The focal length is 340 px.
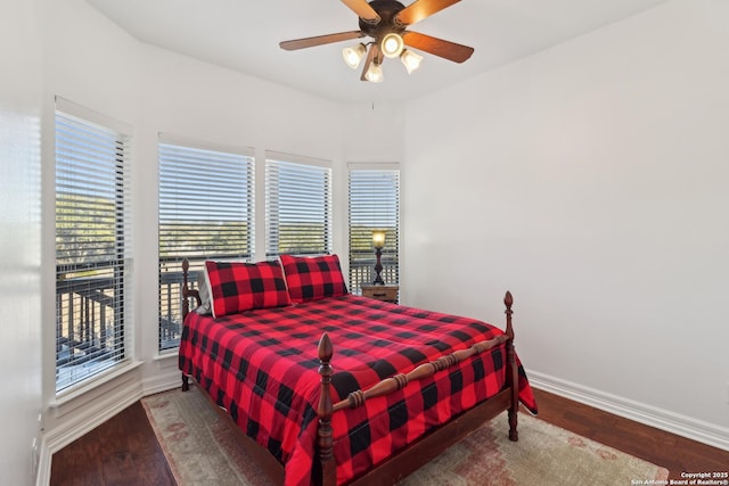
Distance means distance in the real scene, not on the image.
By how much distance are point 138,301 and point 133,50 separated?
6.80ft

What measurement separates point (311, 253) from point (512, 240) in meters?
2.18

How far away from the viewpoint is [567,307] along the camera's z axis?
2.93 meters

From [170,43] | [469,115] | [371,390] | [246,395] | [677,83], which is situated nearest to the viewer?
[371,390]

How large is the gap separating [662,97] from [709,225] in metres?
0.95

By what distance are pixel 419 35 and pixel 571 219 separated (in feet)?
6.38

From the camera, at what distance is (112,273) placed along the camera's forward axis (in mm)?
2717

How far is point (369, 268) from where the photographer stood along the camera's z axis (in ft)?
14.1

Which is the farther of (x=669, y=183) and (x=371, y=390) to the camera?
(x=669, y=183)

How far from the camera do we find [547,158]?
3.06 metres

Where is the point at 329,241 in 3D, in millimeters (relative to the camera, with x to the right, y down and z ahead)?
(-420, -14, 4168)

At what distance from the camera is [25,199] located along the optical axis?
1.30 m

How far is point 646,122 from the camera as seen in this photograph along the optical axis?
2510mm

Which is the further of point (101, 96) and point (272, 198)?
point (272, 198)

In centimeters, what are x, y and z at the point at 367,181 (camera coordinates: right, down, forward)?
(4, -76, 429)

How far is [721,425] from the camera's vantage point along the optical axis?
2.21 metres

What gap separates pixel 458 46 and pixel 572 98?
4.54 ft

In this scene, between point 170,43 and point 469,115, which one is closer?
point 170,43

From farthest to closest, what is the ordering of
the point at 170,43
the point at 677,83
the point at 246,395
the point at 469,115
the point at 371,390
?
the point at 469,115 > the point at 170,43 > the point at 677,83 > the point at 246,395 > the point at 371,390

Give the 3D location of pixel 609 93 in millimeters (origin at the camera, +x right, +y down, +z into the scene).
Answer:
(1907, -1159, 2680)

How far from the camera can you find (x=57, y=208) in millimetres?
2252

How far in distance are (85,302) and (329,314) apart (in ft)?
5.78

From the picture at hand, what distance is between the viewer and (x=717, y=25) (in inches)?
87.7
